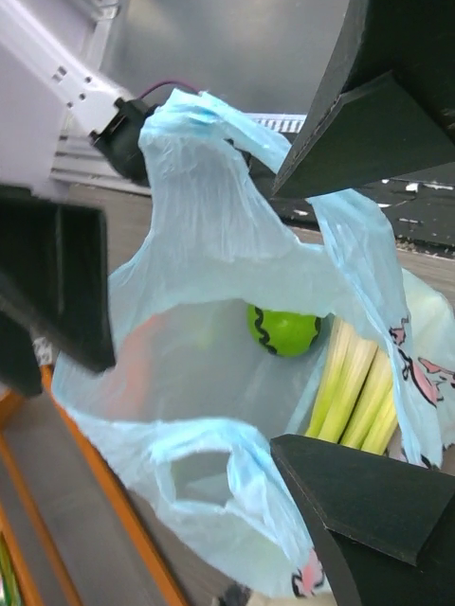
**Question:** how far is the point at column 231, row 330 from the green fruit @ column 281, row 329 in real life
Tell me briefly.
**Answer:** roughly 7 centimetres

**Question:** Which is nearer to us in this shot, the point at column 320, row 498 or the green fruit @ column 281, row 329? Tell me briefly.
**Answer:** The point at column 320, row 498 is in front.

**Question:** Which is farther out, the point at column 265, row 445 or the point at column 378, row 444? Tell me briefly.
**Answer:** The point at column 378, row 444, I'd say.

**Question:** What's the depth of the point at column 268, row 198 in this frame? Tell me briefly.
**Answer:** The camera is 51 centimetres from the point at column 268, row 198.

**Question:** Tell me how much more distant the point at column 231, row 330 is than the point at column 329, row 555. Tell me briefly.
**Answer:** Around 38 centimetres, I think.

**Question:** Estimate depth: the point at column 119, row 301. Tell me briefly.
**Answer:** About 32 centimetres.

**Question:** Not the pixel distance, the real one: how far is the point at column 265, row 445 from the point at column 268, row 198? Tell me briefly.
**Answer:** 37 centimetres or so.

